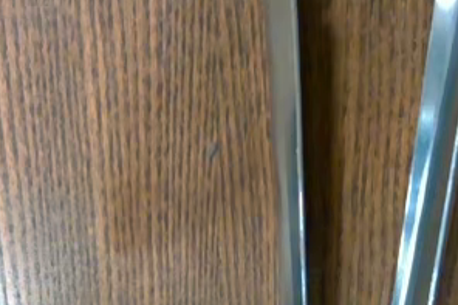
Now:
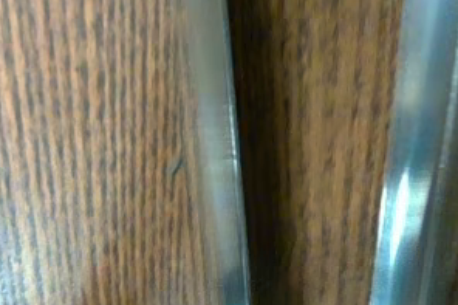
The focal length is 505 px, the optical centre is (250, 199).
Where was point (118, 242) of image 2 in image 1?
[168, 211]
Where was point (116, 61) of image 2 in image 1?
[171, 74]
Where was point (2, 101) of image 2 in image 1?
[88, 104]
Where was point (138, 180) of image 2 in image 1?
[185, 163]
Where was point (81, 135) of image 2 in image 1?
[144, 129]
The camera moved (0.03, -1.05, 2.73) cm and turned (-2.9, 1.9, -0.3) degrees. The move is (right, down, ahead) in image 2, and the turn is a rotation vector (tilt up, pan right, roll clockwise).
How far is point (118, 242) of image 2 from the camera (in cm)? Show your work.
Same point in image 1: (168, 211)
Lens distortion: small
With the camera's turn undone = (168, 211) rotated by (2.9, -1.9, 0.3) degrees = (151, 185)
Parallax in y = 185 − 242 = -57 px
Pixels from centre = 185 − 199 = -14 px
Depth = (focal length × move down − pixels from centre × move ahead) / parallax = (505 × (-1.05) − (-14) × 2.73) / (-57) = (-530.25 − (-38.22)) / (-57) = -492.03 / (-57) = 8.6 cm
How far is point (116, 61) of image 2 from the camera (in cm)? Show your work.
Same point in image 1: (171, 74)
Lens distortion: small
With the camera's turn undone = (171, 74) rotated by (2.9, -1.9, 0.3) degrees = (153, 45)
Parallax in x = 153 − 116 = 37 px
Pixels from centre = 153 − 250 = -97 px
Depth = (focal length × move right − pixels from centre × move ahead) / parallax = (505 × 0.03 − (-97) × 2.73) / 37 = (15.15 − (-264.81)) / 37 = 279.96 / 37 = 7.6 cm
